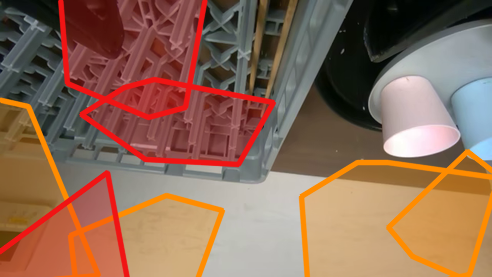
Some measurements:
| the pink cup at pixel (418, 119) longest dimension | 101 millimetres. |
